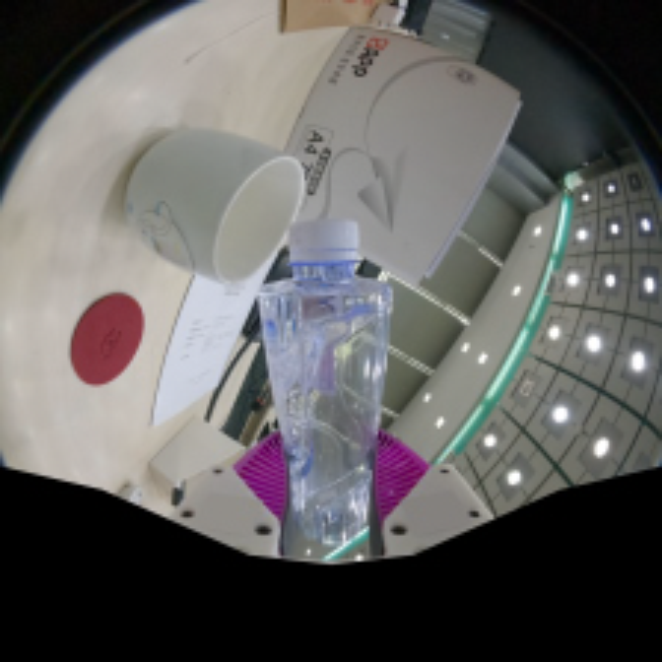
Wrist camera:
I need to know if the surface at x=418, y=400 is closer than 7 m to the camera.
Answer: yes
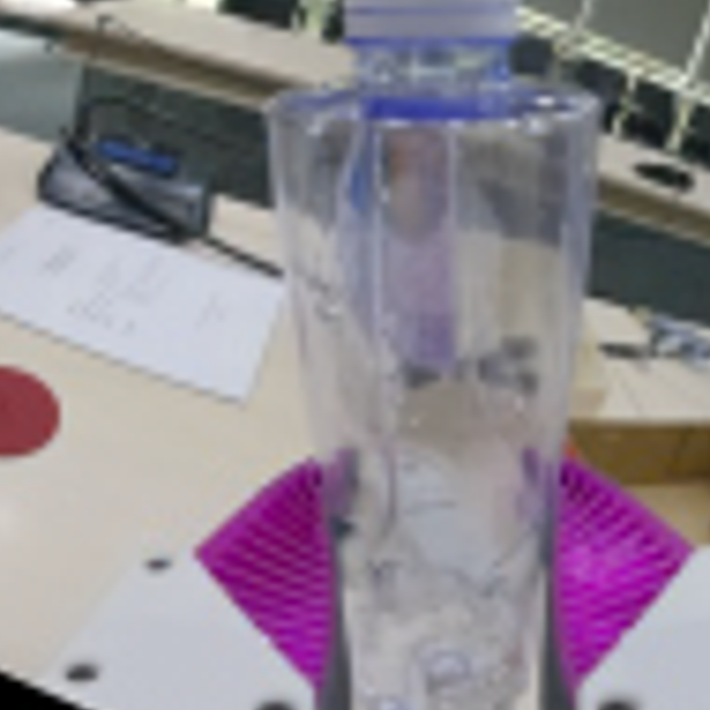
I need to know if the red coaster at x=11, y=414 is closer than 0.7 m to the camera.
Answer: yes
